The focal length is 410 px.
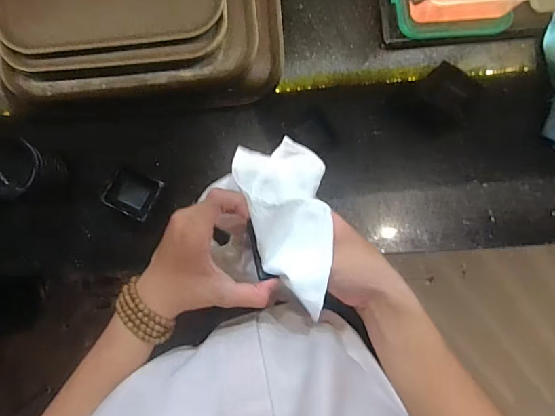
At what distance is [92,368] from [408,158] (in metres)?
0.50

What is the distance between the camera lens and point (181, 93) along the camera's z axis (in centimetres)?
59.7

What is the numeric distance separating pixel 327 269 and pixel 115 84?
42.4 centimetres

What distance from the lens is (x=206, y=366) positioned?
0.38m

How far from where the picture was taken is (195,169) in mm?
628

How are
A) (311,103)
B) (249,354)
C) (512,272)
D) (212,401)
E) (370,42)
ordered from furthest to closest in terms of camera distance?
(512,272), (370,42), (311,103), (249,354), (212,401)

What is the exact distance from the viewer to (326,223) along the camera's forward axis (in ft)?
1.31

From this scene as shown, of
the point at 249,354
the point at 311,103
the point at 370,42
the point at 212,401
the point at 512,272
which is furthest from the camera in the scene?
the point at 512,272

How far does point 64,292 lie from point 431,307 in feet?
4.21

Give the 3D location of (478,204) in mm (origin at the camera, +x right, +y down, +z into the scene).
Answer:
(287, -8, 640)

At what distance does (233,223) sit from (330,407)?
0.19 meters

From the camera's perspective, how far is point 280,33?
24.53 inches

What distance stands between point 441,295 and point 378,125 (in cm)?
106.2

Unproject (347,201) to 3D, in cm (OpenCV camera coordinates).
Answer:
(10.2, -1.2, 63.1)

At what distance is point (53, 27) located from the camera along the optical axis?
21.95 inches

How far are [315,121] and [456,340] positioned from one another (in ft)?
4.02

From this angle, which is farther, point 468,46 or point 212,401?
point 468,46

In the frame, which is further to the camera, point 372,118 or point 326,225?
point 372,118

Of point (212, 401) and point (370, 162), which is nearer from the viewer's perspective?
point (212, 401)

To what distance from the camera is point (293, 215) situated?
1.300 ft

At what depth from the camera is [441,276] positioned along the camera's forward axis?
1.49 m

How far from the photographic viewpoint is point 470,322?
4.980 feet

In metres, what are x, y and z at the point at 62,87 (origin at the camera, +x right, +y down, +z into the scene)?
(-0.326, -0.184, 0.566)
